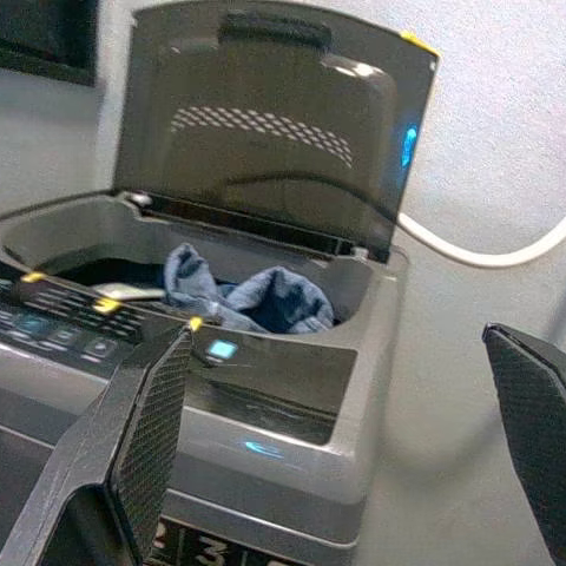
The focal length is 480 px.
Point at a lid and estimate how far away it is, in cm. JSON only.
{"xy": [272, 111], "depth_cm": 65.0}
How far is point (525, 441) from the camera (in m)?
0.093
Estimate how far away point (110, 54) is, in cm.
83.9
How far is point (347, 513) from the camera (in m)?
0.263
